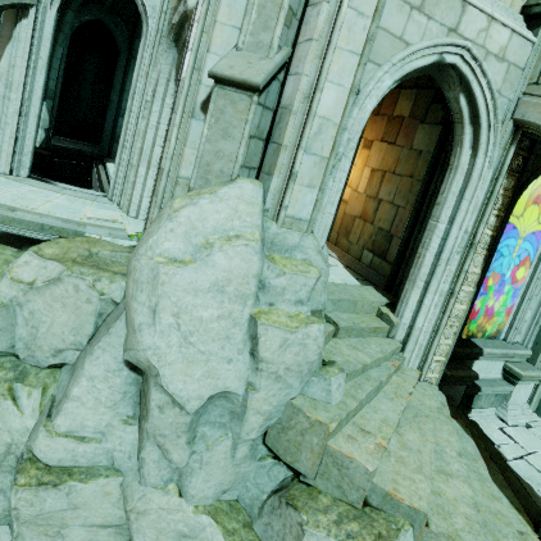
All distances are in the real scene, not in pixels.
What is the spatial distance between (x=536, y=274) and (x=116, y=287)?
31.3 ft

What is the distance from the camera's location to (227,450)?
5.95 m

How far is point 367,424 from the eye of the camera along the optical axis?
21.1 ft

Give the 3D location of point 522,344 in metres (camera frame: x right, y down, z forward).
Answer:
(6.39, 1.80, 10.81)

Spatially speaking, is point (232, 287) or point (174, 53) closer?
point (232, 287)

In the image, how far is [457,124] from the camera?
733cm

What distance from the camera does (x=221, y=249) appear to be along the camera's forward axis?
515 centimetres

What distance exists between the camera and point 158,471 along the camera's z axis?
19.6ft

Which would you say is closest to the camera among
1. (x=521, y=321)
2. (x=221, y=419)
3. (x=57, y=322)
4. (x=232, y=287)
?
(x=232, y=287)

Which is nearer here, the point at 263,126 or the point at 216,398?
the point at 216,398

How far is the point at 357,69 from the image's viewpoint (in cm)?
544

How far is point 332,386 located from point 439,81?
5.37m

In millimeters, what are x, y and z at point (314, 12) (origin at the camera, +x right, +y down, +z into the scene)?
(608, -3561, 5263)

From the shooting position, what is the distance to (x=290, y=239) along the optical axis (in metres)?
6.04

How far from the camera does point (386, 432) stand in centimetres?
639

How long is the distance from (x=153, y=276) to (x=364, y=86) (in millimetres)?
4042

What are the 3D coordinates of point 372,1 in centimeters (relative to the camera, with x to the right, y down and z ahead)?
(138, -363, 515)

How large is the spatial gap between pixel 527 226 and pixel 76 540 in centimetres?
1220

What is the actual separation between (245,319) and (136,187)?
5982 millimetres

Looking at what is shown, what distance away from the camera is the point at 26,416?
6.80 m

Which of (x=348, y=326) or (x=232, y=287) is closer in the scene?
(x=232, y=287)

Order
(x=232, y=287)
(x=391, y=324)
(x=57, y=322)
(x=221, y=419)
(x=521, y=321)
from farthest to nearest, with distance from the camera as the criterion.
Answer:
(x=521, y=321) → (x=391, y=324) → (x=57, y=322) → (x=221, y=419) → (x=232, y=287)

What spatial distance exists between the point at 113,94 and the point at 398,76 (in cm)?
1553
